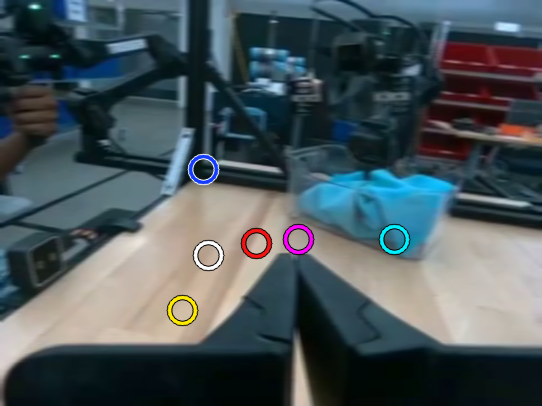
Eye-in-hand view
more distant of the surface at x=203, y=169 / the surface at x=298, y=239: the surface at x=203, y=169
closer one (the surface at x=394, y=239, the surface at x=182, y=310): the surface at x=182, y=310
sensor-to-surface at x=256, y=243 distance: 519 mm
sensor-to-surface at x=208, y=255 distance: 471 mm
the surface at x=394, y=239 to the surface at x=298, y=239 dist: 135 mm
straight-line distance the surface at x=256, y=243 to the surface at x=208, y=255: 78 mm
